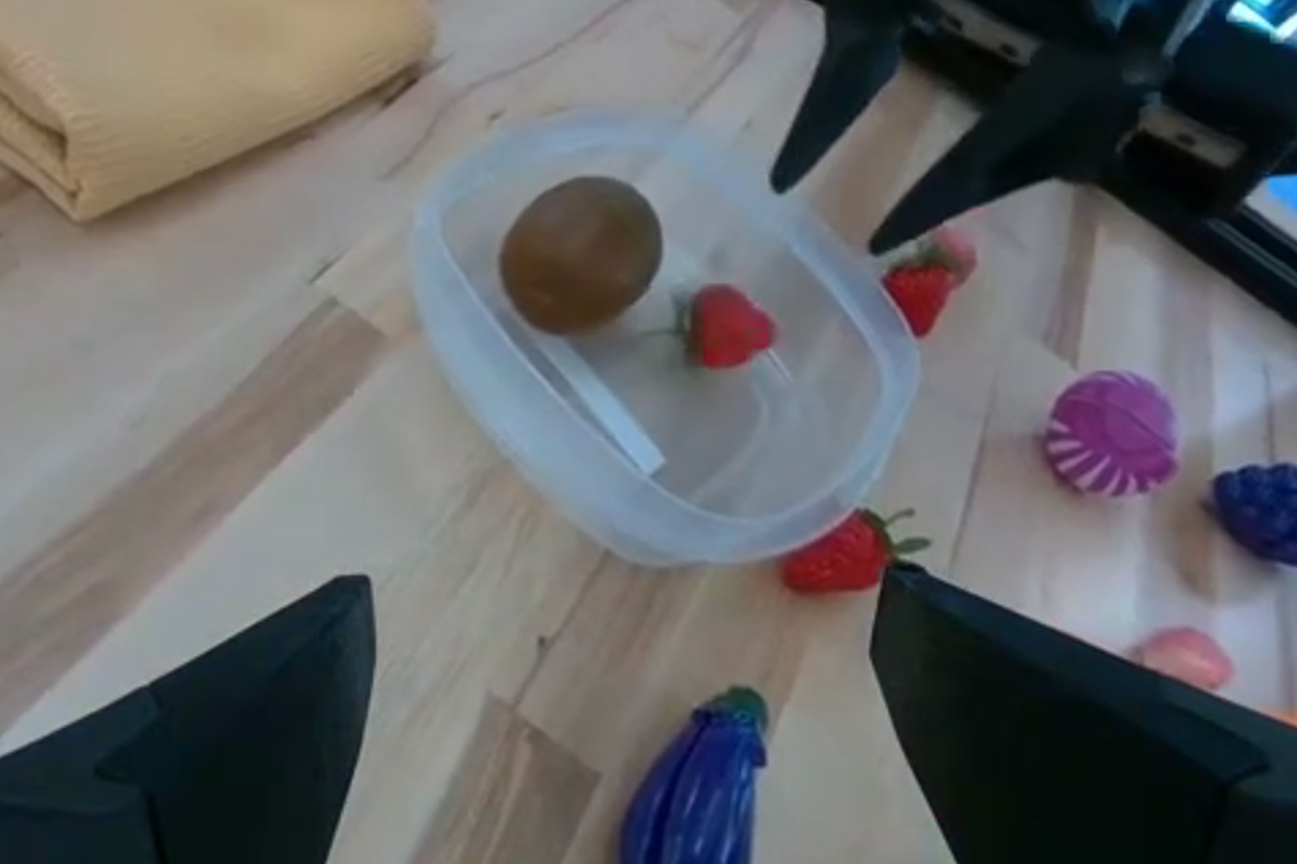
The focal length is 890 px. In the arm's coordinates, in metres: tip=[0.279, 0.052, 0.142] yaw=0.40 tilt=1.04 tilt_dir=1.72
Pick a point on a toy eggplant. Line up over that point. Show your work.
Toy eggplant: pixel (688, 816)
Where the gripper would land: (350, 860)
Gap right in the image: about 0.080 m
Gap up in the image: about 0.011 m
Image right, in the arm's axes = (cos(yaw), sin(yaw)) = (cos(0.40), sin(0.40)) = (0.921, 0.389)
Image up, in the arm's axes = (-sin(yaw), cos(yaw)) = (-0.389, 0.921)
Move = gap right * image right + gap up * image up = 0.080 * (0.921, 0.389) + 0.011 * (-0.389, 0.921) = (0.069, 0.041) m
Goal = tip + move = (0.279, 0.052) + (0.069, 0.041) = (0.348, 0.093) m
Length of the move = sqrt(0.069^2 + 0.041^2) = 0.080 m
Lined up before moving (within 0.02 m)? 0.080 >= 0.02, so no
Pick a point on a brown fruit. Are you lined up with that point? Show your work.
Brown fruit: pixel (579, 257)
Where the gripper would land: (350, 860)
Gap right in the image: about 0.041 m
Gap up in the image: about 0.180 m
Image right, in the arm's axes = (cos(yaw), sin(yaw)) = (cos(0.40), sin(0.40)) = (0.921, 0.389)
Image up, in the arm's axes = (-sin(yaw), cos(yaw)) = (-0.389, 0.921)
Move = gap right * image right + gap up * image up = 0.041 * (0.921, 0.389) + 0.180 * (-0.389, 0.921) = (-0.032, 0.182) m
Goal = tip + move = (0.279, 0.052) + (-0.032, 0.182) = (0.247, 0.234) m
Length of the move = sqrt((-0.032)^2 + 0.182^2) = 0.185 m
Lined up (within 0.02 m)? 0.185 >= 0.02, so no
